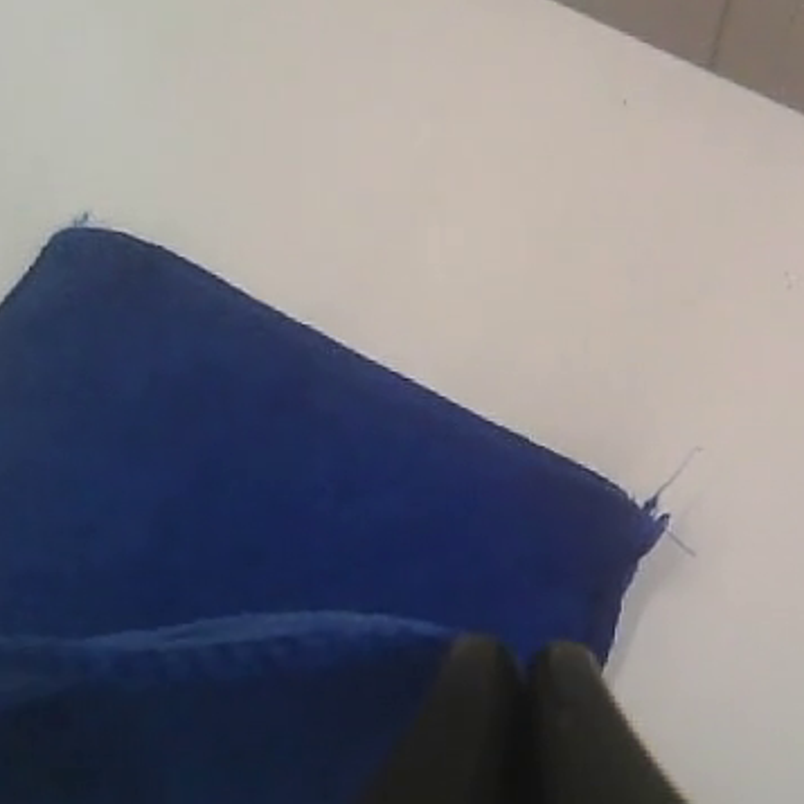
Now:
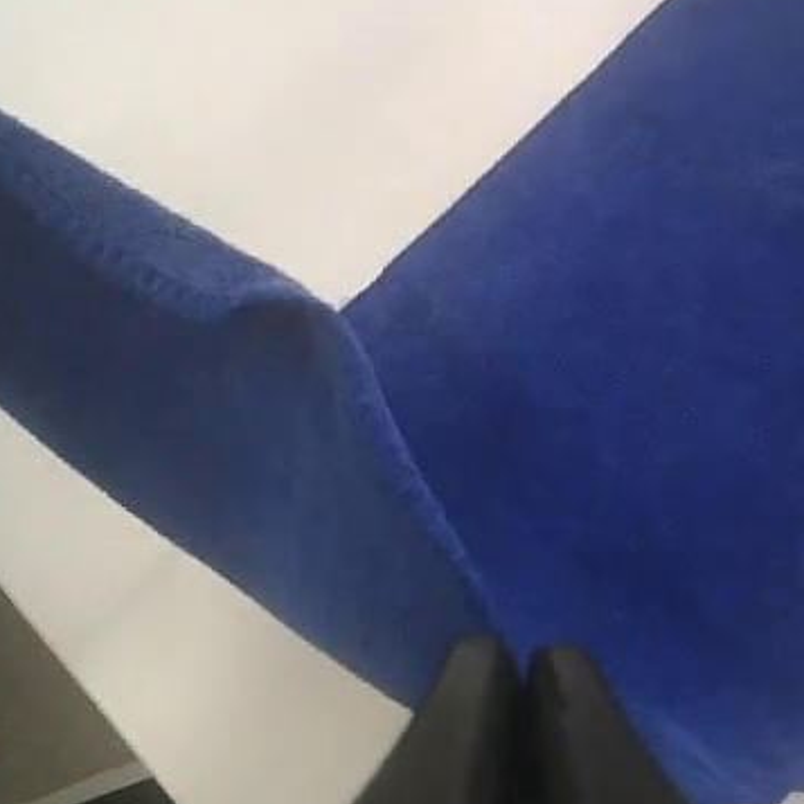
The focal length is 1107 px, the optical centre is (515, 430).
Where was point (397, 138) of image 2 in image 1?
out of view
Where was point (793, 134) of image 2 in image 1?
[72, 605]
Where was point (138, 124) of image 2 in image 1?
out of view
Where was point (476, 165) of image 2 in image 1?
out of view
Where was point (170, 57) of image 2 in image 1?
out of view
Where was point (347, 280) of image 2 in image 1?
out of view
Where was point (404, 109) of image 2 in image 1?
out of view
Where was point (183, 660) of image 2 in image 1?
out of view
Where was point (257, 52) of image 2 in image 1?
out of view
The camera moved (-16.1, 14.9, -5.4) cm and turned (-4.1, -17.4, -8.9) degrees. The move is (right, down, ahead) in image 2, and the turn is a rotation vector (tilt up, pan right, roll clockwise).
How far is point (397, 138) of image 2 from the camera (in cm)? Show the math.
In image 1: out of view, so can't triangulate
Depth by eye ≈ 54.0 cm
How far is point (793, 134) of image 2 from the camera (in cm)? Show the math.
In image 1: (72, 605)
Lens distortion: small
Without the rotation = (72, 605) rotated by (4.1, 17.4, 8.9) degrees = (416, 475)
Shift in x = 416 - 793 = -377 px
Pixels from centre = 416 - 515 = -99 px
Depth = (focal length · move right - pixels from centre · move ahead) / shift = (1107 · (-16.1) - (-99) · (-5.4)) / (-377) = (-17822.7 - 534.6) / (-377) = -18357.3 / (-377) = 48.7 cm
